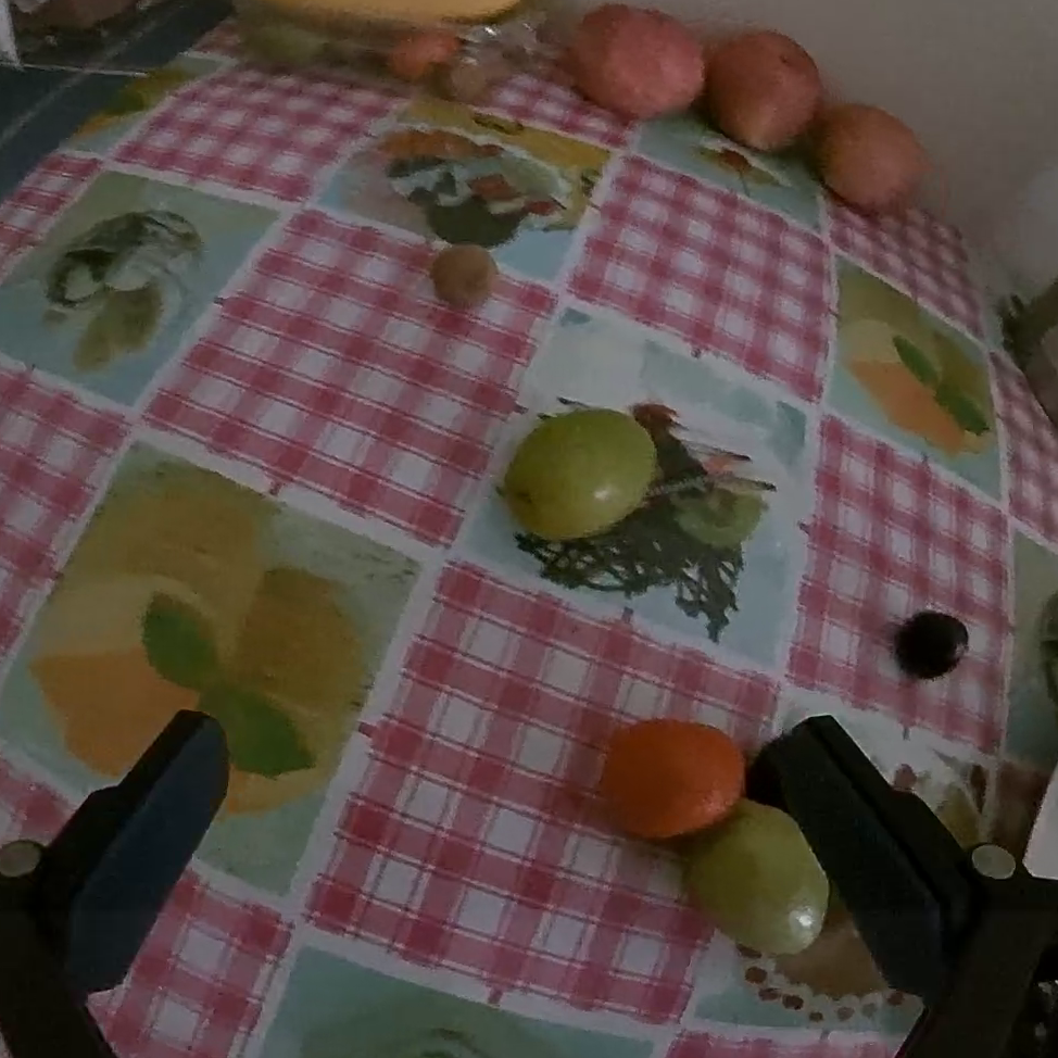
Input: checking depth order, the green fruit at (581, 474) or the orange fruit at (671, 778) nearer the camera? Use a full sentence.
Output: The green fruit at (581, 474) and the orange fruit at (671, 778) differ in depth, and the closer of them is the orange fruit.
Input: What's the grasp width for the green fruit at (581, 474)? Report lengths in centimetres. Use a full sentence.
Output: The green fruit at (581, 474) is roughly 5.1cm across.
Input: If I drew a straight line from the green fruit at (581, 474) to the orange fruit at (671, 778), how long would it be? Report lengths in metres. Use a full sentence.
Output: The 3D distance between the green fruit at (581, 474) and the orange fruit at (671, 778) comes to 0.091m.
